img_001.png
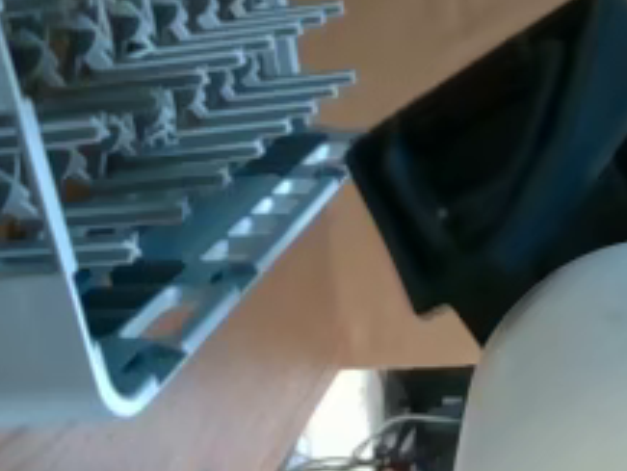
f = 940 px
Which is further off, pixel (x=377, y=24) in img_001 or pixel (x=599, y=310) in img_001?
That would be pixel (x=377, y=24) in img_001.
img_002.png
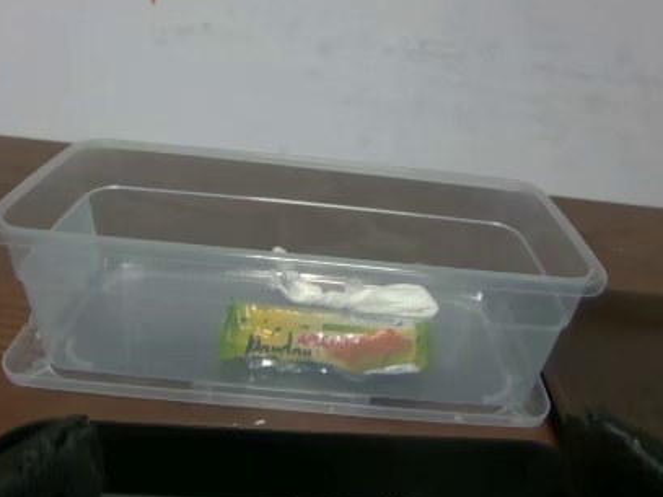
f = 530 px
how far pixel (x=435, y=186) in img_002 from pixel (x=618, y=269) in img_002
I'd say 23.0 cm.
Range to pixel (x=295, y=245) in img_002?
That's 39.6 cm.
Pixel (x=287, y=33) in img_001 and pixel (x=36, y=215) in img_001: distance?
Estimated: 38.9 cm.
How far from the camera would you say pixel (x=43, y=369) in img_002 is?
It's roughly 30.8 cm from the lens.
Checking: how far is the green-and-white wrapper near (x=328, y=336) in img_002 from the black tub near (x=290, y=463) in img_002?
Straight line: 7.0 cm.
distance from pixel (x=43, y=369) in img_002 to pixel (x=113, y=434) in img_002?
approx 10.1 cm
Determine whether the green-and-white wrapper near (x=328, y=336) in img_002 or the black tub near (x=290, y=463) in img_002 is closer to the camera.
The black tub is closest.
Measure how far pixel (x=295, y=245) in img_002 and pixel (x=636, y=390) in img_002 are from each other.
Somewhere around 25.3 cm.
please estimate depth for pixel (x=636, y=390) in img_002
35.0 cm.
